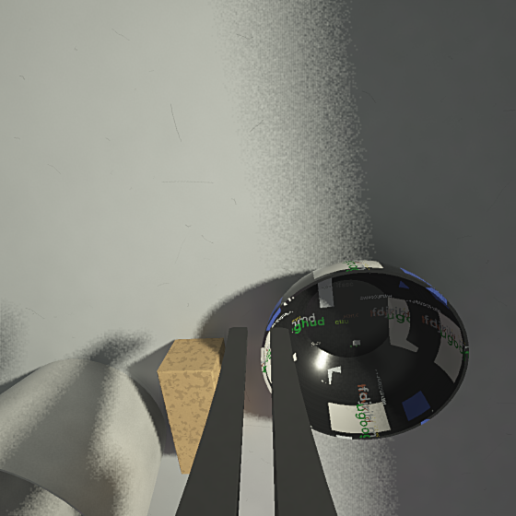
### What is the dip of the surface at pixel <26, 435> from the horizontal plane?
83 deg

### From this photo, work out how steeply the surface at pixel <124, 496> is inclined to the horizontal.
82 deg

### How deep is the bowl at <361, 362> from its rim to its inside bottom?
4.2 cm

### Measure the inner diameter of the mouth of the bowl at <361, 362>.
9.9 cm

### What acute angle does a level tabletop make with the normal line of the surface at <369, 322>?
90 deg

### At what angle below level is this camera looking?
70 deg

